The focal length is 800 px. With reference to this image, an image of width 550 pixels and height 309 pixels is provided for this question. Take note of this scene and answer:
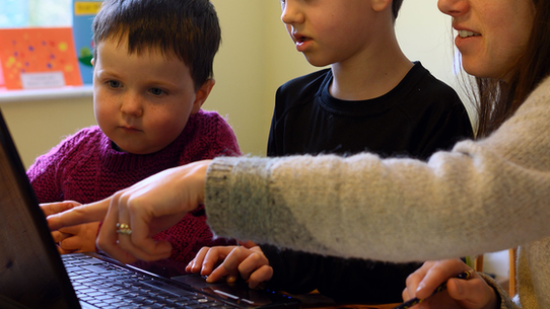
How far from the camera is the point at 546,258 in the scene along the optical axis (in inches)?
33.8

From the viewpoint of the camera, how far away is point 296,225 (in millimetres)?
691

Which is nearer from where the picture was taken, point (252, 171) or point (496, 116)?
point (252, 171)

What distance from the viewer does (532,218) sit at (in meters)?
0.67

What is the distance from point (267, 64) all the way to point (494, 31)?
6.64 ft

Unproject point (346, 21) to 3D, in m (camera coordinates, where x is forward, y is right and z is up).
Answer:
(1.22, 0.11, 0.21)

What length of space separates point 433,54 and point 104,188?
1.46 metres

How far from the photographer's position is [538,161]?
68cm

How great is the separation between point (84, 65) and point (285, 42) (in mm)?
735

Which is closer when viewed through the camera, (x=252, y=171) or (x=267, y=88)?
(x=252, y=171)

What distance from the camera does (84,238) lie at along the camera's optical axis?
1.14 metres

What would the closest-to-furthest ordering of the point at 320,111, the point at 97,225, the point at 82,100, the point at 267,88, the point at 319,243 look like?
the point at 319,243 → the point at 97,225 → the point at 320,111 → the point at 82,100 → the point at 267,88

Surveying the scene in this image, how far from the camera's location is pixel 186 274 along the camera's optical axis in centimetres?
104

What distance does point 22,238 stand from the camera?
761 millimetres

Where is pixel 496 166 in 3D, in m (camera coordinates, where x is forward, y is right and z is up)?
(0.66, 0.19, -0.01)

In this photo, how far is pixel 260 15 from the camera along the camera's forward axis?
9.36 feet

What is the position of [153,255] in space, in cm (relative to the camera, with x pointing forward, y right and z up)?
(77, -11, -10)

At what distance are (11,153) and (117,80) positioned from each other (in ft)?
2.06

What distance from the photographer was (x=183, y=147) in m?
1.36

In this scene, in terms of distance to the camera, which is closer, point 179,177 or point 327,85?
point 179,177

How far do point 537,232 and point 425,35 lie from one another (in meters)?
1.91

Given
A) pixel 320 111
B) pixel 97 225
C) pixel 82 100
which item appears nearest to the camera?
pixel 97 225

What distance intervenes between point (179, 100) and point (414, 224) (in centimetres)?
70
